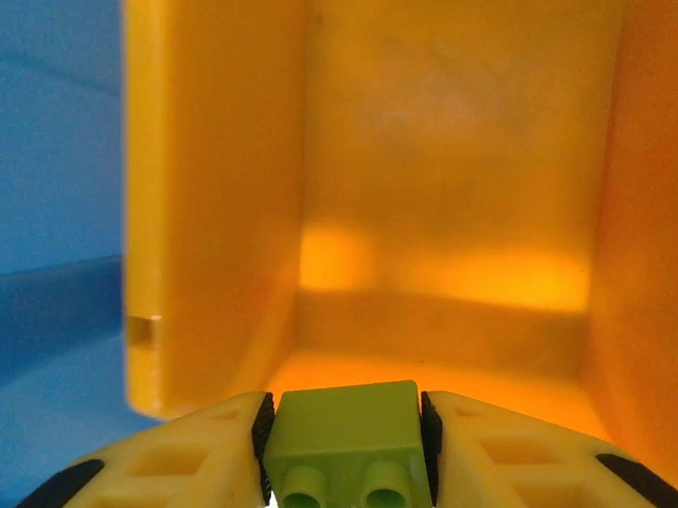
In a per-half count of items, which half's total, right or left, does the open-top orange-yellow plastic bin at 446,211 not add to? left
Suppose someone pokes the open-top orange-yellow plastic bin at 446,211 so it slides left in the picture; does it go away from the centre or toward the centre of the frame? toward the centre
